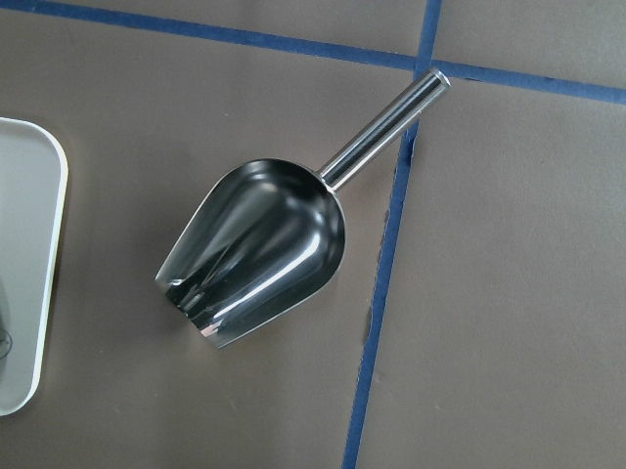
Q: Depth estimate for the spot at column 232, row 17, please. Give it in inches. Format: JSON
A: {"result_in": 12.8}
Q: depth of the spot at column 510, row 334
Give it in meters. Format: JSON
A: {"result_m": 0.329}
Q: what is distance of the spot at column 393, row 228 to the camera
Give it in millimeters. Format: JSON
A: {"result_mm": 328}
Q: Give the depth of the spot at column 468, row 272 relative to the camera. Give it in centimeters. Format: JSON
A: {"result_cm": 32.7}
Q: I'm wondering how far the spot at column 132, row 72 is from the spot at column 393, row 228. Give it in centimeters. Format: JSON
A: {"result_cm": 22.2}
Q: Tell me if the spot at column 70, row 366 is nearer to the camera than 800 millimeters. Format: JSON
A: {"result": true}
